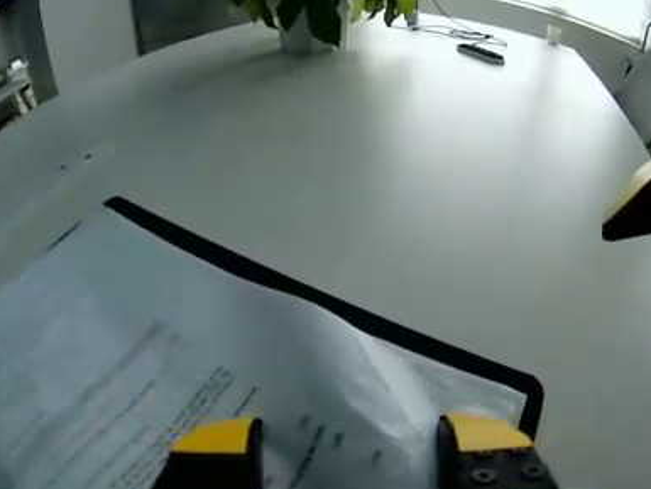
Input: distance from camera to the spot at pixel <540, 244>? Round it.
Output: 20 cm.
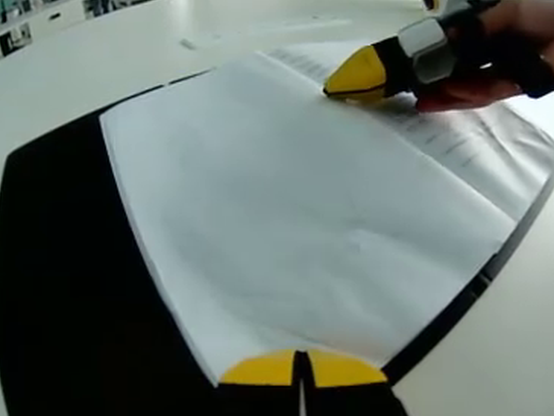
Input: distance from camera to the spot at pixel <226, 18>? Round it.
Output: 50 cm.
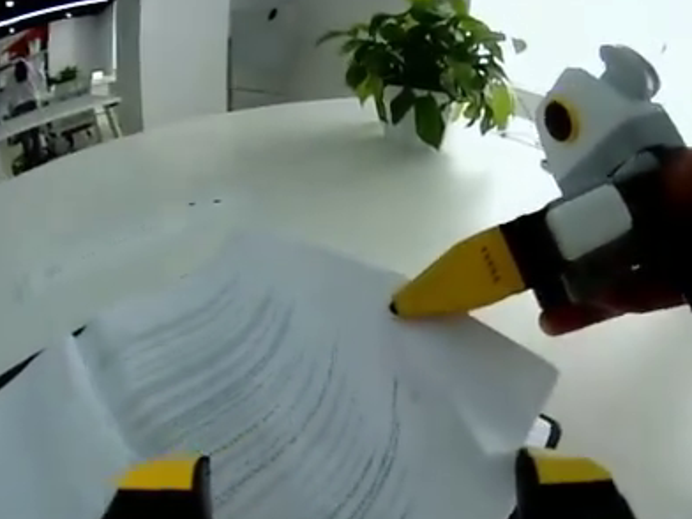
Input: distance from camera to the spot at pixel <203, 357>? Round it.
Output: 23 cm.
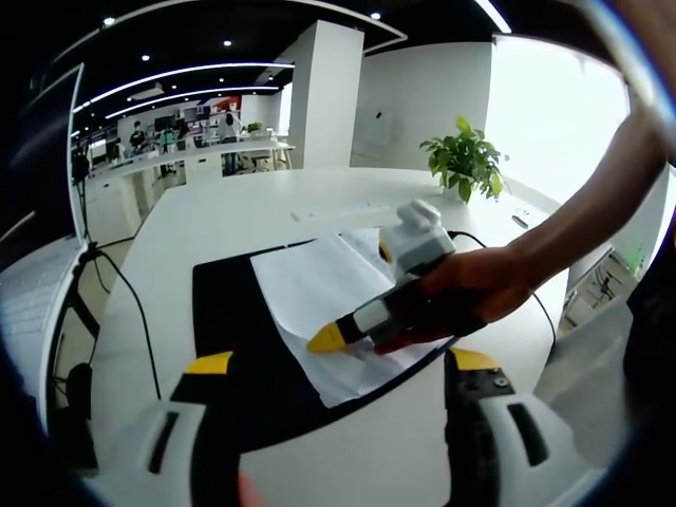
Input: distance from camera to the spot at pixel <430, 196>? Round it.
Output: 87 cm.
